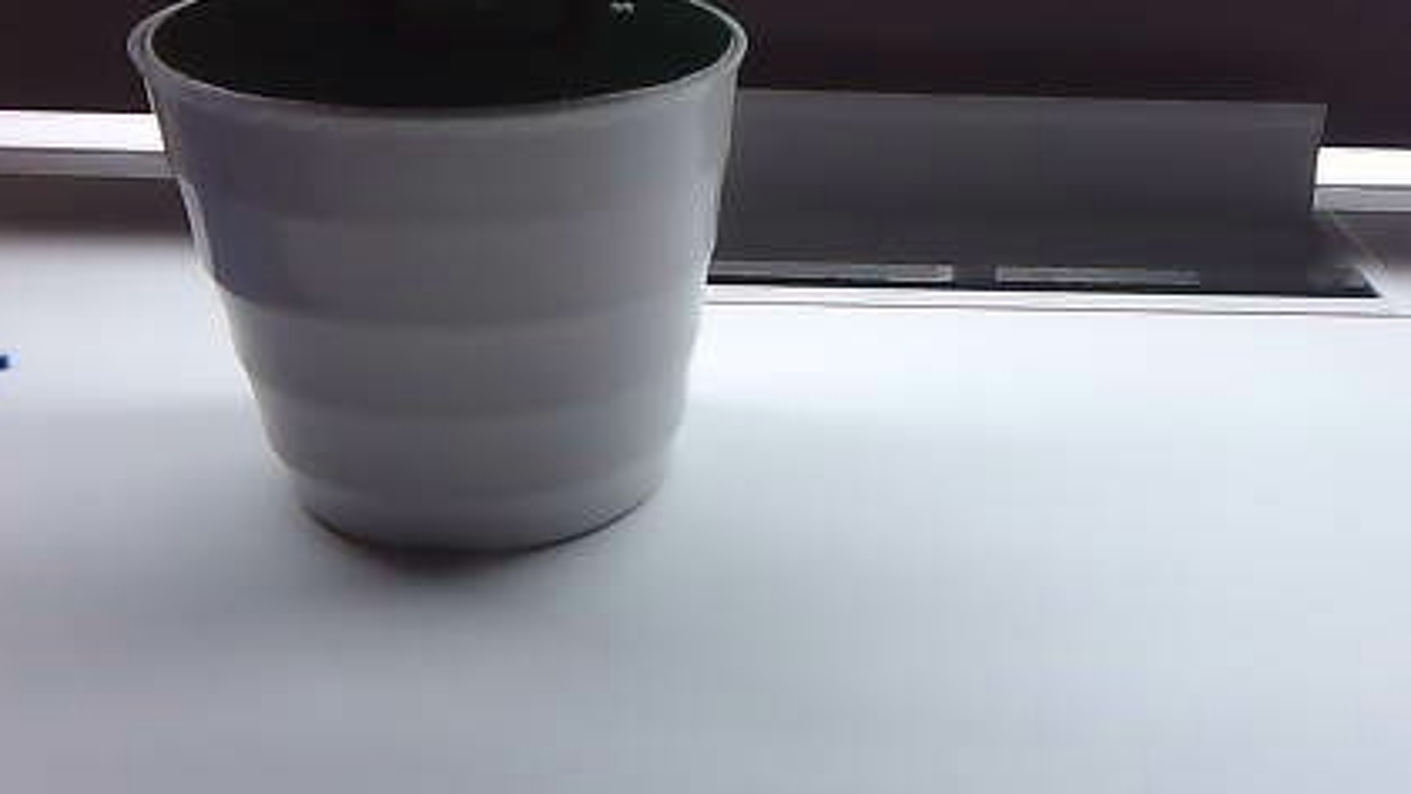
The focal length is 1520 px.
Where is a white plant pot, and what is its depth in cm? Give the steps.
Pixel: (464, 293)
Endpoints: (212, 273), (701, 288)
Span in the image = √((701 - 212)² + (288 - 273)²) = 489 px
Real span ≈ 12.8 cm
Distance from the camera = focal length × real span / span in the image = 1520 × 12.8 / 489 = 39.8 cm
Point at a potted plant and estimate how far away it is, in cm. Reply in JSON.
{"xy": [447, 159], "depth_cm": 36.0}
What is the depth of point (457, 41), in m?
0.431
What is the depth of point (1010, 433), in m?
0.514
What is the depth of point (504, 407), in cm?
40.7
